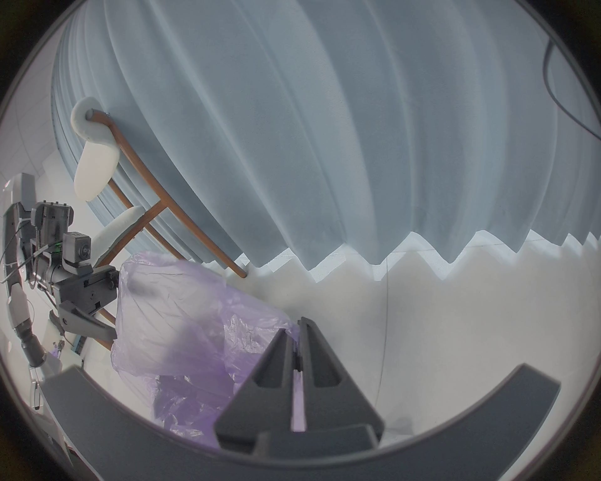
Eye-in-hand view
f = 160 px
Which is the more faraway one, point (294, 186) or point (193, 212)?
point (193, 212)
So how far away from us is point (376, 273) in this picture, in mm? Leave out the unit.
388
Let me know whether point (373, 122) is farther from the camera than 100 mm. (Y/N)
Y
Is point (173, 245) in front of point (385, 152), as seen from the camera? (Y/N)
N
How far away does point (370, 177) sit from the point where this was shot, in mm? Leave out the unit.
240
Any idea how far point (385, 152) is from point (294, 186), in mm? Leave out the unit.
178
